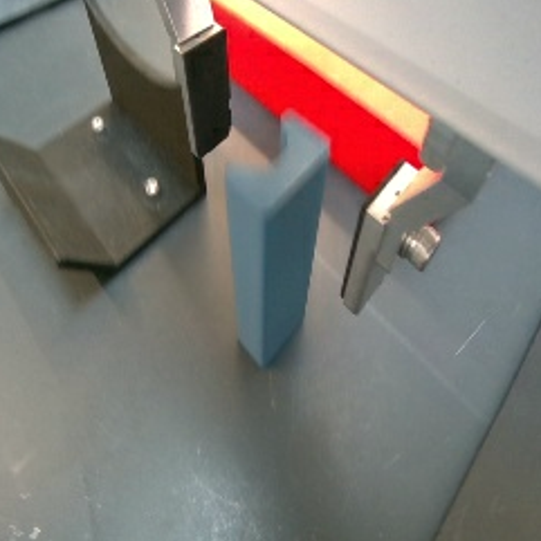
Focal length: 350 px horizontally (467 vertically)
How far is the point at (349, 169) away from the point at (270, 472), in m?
0.173 m.
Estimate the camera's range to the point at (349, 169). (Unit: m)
0.268 m.
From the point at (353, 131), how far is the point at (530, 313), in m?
0.144 m.
